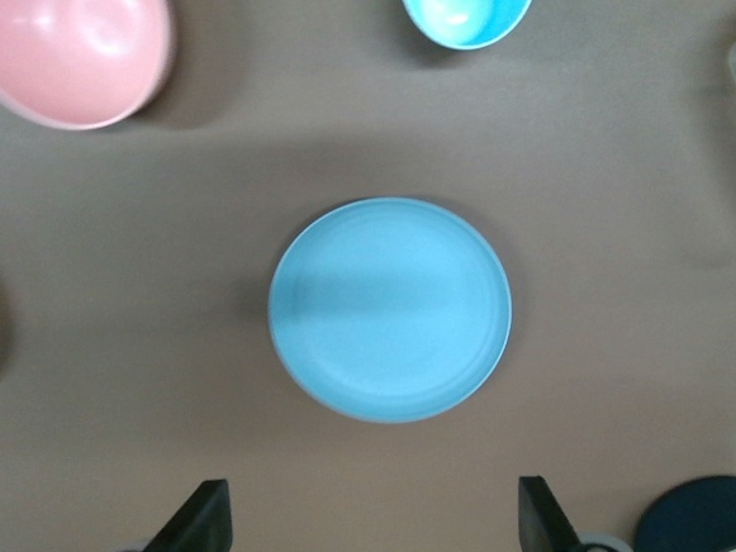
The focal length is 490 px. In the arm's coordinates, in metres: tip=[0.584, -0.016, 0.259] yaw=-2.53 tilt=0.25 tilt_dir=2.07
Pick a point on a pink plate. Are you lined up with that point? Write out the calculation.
Pink plate: pixel (82, 62)
Spot straight below the gripper: (400, 266)
Error right in the image ~ -0.227 m
Error up in the image ~ 0.158 m
Image right, in the arm's axes = (cos(yaw), sin(yaw)) = (cos(-2.53), sin(-2.53)) = (-0.819, -0.574)
Image up, in the arm's axes = (-sin(yaw), cos(yaw)) = (0.574, -0.819)
Move = error right * image right + error up * image up = -0.227 * (-0.819, -0.574) + 0.158 * (0.574, -0.819) = (0.277, 0.001) m
Target = tip + move = (0.584, -0.016) + (0.277, 0.001) = (0.861, -0.015) m
Distance to move = sqrt(0.277**2 + 0.001**2) = 0.277 m
Lined up (within 0.02 m)? 0.277 >= 0.02, so no
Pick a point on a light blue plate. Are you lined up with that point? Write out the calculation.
Light blue plate: pixel (389, 313)
Spot straight below the gripper: (400, 266)
Error right in the image ~ -0.010 m
Error up in the image ~ -0.042 m
Image right, in the arm's axes = (cos(yaw), sin(yaw)) = (cos(-2.53), sin(-2.53)) = (-0.819, -0.574)
Image up, in the arm's axes = (-sin(yaw), cos(yaw)) = (0.574, -0.819)
Move = error right * image right + error up * image up = -0.010 * (-0.819, -0.574) + (-0.042) * (0.574, -0.819) = (-0.016, 0.040) m
Target = tip + move = (0.584, -0.016) + (-0.016, 0.040) = (0.568, 0.024) m
Distance to move = sqrt((-0.016)**2 + 0.040**2) = 0.043 m
Lined up (within 0.02 m)? 0.043 >= 0.02, so no
